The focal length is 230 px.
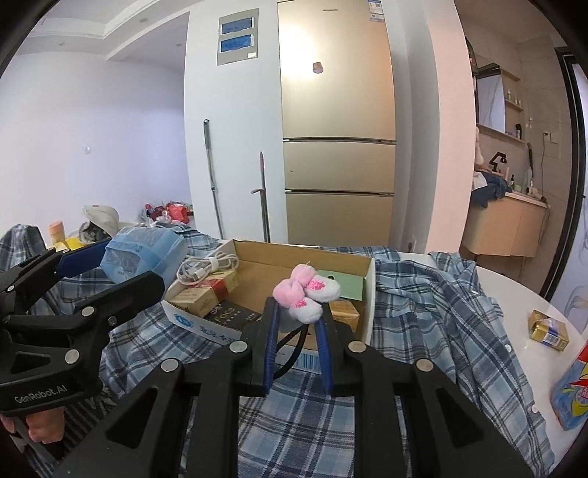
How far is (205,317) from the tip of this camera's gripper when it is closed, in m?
0.15

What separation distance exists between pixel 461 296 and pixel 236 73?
1.77 m

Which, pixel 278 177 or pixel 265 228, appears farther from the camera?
pixel 278 177

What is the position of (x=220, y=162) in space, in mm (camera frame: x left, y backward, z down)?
(548, -1565, -628)

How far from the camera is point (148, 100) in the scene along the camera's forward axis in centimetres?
213.2

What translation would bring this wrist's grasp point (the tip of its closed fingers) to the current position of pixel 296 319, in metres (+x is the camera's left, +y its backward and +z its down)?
(-0.001, 0.012, 0.004)

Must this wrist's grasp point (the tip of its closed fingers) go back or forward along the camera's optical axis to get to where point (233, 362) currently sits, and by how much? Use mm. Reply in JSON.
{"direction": "back", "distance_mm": 59}

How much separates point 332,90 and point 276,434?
1.09 metres

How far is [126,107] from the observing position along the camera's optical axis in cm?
186.2

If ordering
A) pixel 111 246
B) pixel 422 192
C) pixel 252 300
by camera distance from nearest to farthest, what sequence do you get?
1. pixel 111 246
2. pixel 252 300
3. pixel 422 192

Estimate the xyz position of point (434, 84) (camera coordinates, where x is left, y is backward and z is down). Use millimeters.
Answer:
(-732, -764, -830)

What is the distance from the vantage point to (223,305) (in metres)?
0.26

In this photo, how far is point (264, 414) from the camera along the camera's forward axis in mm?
153

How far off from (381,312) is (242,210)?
1.56m

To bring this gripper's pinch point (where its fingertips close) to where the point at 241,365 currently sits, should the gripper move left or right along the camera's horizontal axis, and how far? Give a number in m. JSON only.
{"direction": "left", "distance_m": 0.020}

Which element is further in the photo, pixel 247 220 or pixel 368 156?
pixel 247 220

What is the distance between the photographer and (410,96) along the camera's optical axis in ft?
3.70

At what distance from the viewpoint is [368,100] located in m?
0.81

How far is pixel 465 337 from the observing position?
0.583 ft

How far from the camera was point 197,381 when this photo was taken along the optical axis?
63 mm

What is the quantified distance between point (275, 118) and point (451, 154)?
1121 mm

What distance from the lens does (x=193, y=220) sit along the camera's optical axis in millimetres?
2959

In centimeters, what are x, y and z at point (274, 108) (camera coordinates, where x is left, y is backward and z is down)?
(12.7, -133.5, -93.4)

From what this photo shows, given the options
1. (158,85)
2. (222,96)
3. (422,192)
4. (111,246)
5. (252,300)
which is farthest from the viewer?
(158,85)

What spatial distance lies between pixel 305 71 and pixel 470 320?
106.7 cm

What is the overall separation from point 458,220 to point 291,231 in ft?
3.07

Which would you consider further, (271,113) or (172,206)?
(172,206)
